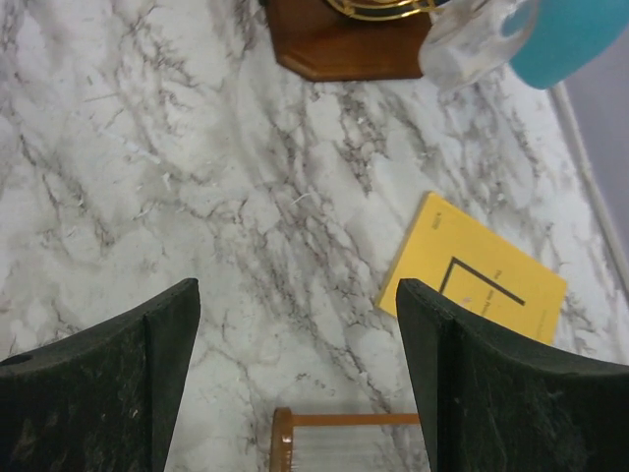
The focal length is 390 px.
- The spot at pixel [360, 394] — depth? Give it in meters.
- about 0.388 meters
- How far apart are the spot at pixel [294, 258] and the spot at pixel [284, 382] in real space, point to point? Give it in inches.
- about 4.7 inches
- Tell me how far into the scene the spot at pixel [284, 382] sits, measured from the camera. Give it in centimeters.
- about 36.9 centimeters
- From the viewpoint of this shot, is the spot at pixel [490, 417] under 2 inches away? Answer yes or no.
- no
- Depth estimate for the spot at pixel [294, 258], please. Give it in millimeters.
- about 394 millimeters
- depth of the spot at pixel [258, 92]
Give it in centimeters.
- about 41.5 centimeters
